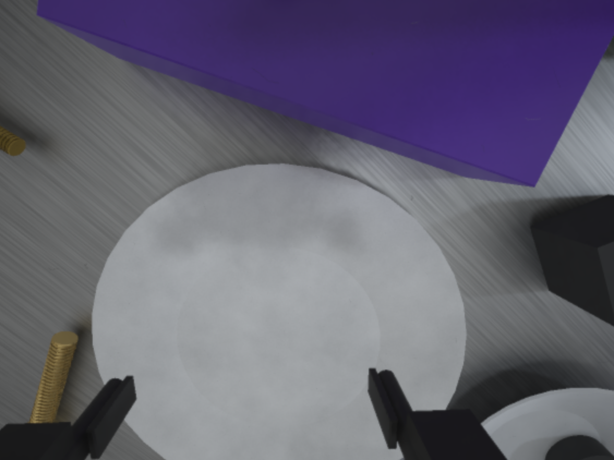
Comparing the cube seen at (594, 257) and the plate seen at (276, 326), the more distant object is the plate.
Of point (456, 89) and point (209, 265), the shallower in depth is point (456, 89).
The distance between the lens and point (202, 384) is 9.3 in.
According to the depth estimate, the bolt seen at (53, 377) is 8.5 in from the camera.
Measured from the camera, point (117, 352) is 8.6 in away.
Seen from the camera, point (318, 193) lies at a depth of 7.7 in.
